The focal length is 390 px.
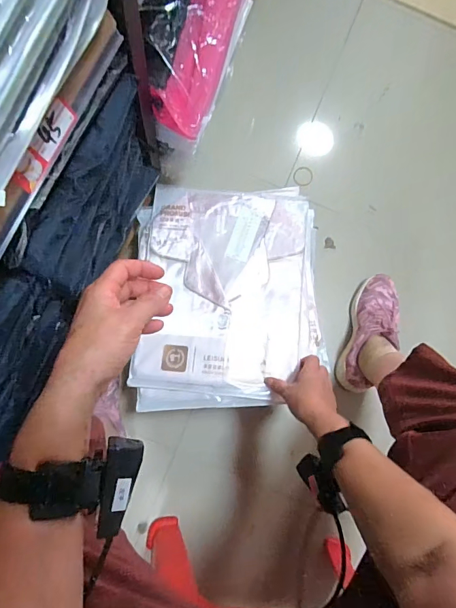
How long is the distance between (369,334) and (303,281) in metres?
0.193

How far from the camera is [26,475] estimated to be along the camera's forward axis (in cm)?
26.8

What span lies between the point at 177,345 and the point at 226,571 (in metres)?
0.471

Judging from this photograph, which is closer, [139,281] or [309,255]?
[139,281]

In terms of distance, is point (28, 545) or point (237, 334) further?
point (237, 334)

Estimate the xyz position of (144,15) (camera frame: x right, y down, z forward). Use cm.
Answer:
(-10.5, -36.5, 49.8)

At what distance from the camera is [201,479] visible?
0.789 meters

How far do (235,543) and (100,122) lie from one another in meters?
0.765

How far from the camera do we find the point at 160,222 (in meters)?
0.680

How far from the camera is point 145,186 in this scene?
2.136 feet

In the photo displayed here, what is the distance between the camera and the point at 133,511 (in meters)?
0.748

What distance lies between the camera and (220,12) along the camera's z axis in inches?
20.65

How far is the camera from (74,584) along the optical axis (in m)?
0.281

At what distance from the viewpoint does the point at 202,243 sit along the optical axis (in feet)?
2.204

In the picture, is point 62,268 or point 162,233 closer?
point 62,268

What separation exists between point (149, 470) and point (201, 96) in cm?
66.4

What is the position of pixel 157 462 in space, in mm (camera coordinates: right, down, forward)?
(-139, 312, 777)

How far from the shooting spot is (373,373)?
0.711 m

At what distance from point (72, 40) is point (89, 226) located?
232 millimetres

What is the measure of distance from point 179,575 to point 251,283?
458mm

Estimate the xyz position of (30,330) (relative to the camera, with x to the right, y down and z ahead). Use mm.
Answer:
(-243, 32, 485)

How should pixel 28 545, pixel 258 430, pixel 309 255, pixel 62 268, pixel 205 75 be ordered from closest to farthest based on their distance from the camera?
pixel 28 545 < pixel 62 268 < pixel 205 75 < pixel 309 255 < pixel 258 430

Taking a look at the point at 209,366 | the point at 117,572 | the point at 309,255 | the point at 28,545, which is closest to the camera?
the point at 28,545
